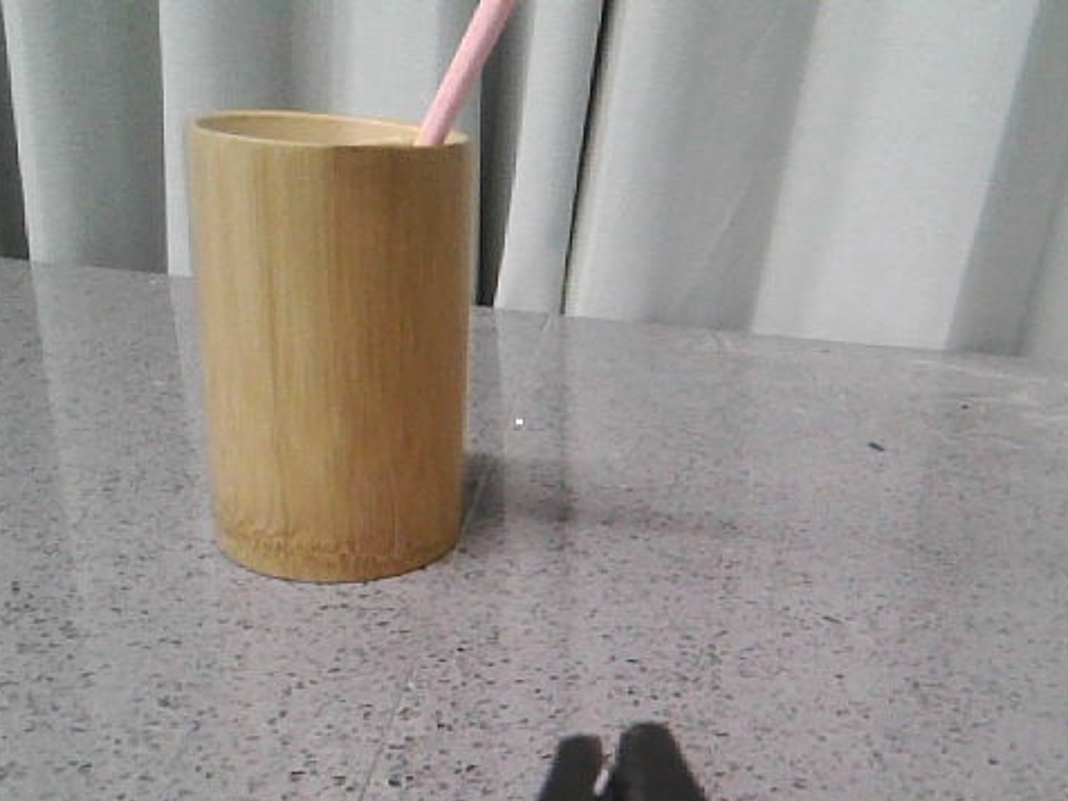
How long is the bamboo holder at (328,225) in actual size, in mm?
148 mm
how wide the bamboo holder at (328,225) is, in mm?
75 mm
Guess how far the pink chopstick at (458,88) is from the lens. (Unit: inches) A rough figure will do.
12 in
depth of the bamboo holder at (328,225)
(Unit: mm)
293 mm
